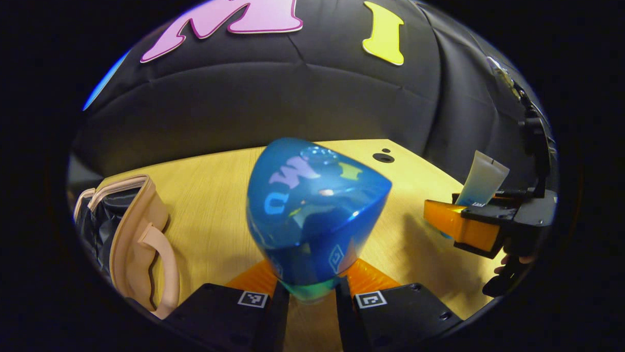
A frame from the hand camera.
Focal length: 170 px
- whether the spot at pixel <356, 82> is farther from the viewer than the spot at pixel <309, 69>
- Yep
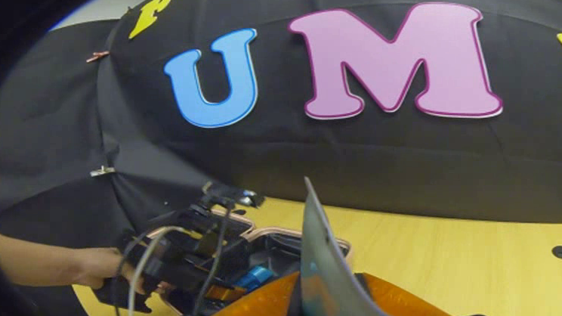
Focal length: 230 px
- whether the spot at pixel <291, 124> is farther from the viewer than the spot at pixel <301, 48>
- Yep
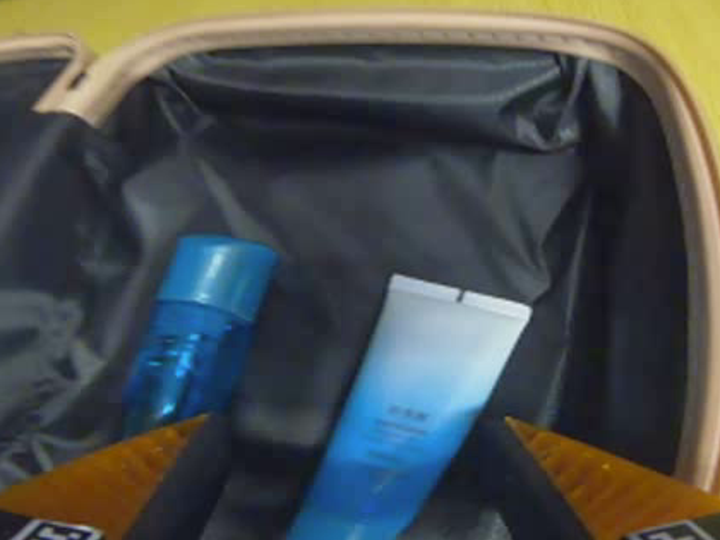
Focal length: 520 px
- whether the spot at pixel <177, 38> is farther from the viewer than the spot at pixel <522, 456>
- Yep
